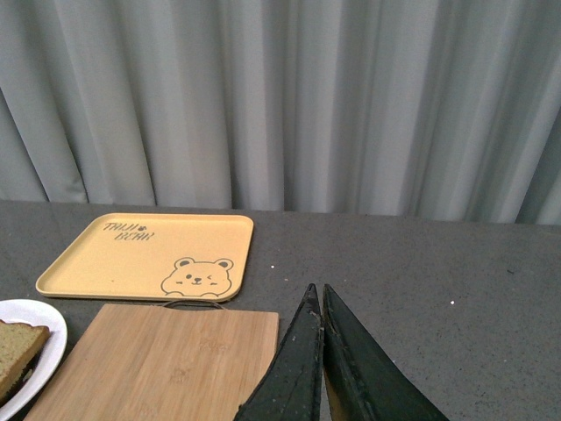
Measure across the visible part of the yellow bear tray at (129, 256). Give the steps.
Actual size ≈ 30.9 cm
Opposite edges: (60, 255), (246, 258)
Size in pixels = √((246 − 60)² + (258 − 255)²) = 186 px
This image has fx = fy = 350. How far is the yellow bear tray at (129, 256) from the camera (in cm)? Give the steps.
Distance = focal length × actual size / size in pixels = 350 × 30.9 / 186 = 58.1 cm
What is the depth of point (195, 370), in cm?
38.1
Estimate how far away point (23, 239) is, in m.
0.638
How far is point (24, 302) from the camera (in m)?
0.454
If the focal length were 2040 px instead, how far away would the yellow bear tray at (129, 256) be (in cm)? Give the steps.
Distance = focal length × actual size / size in pixels = 2040 × 30.9 / 186 = 338.9 cm
